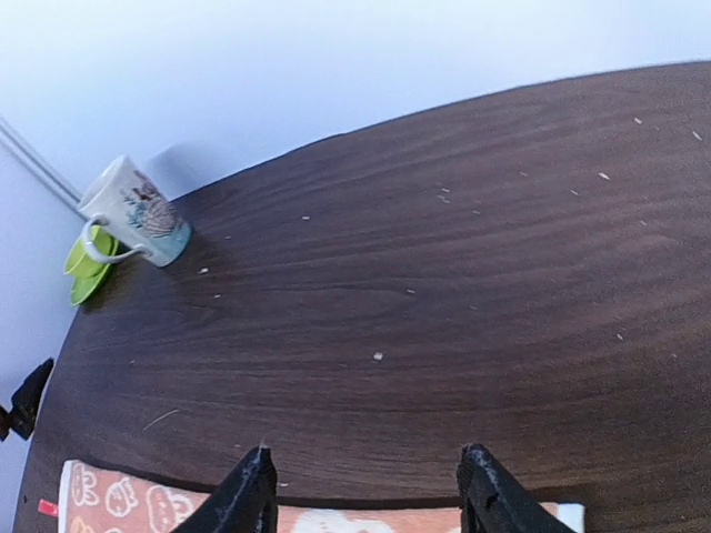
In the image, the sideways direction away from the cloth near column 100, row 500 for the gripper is right.
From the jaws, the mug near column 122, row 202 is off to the left as seen in the photo.
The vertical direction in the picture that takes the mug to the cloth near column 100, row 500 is down.
